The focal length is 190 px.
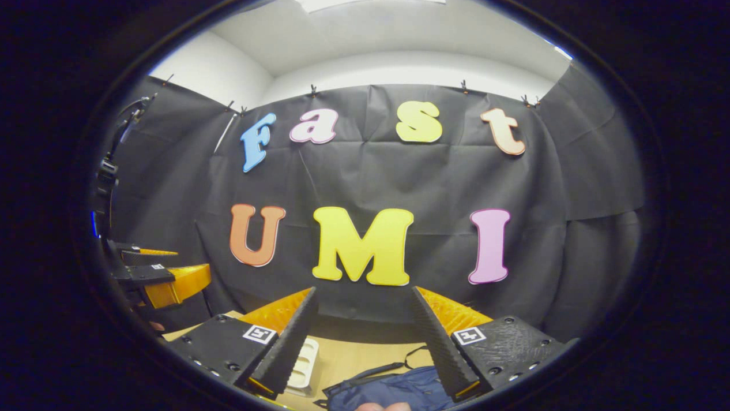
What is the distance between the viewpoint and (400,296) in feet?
1.823

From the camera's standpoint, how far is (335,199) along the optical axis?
0.663 m

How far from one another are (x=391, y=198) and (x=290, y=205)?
381 mm

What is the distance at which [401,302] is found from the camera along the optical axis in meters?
0.549

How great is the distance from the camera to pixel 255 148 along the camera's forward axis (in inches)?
30.74

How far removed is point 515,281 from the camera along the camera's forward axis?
0.478 m

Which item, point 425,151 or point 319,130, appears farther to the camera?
point 319,130

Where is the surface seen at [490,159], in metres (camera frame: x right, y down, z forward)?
(0.483, -0.217, 0.601)

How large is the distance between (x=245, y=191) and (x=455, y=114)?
1003mm

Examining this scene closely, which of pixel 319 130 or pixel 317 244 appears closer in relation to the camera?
pixel 317 244

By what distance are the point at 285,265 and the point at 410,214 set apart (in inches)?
19.98

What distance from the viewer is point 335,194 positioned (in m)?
0.667

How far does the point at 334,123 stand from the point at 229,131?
2.160ft

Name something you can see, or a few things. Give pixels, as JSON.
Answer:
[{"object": "black strap", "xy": [382, 369]}]

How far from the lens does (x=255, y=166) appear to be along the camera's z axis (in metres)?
0.764

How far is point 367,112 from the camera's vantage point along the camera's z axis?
2.409ft

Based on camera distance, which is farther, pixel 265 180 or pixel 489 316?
pixel 265 180

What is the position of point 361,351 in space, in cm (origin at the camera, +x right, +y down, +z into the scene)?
(-1.2, 66.0, 54.4)
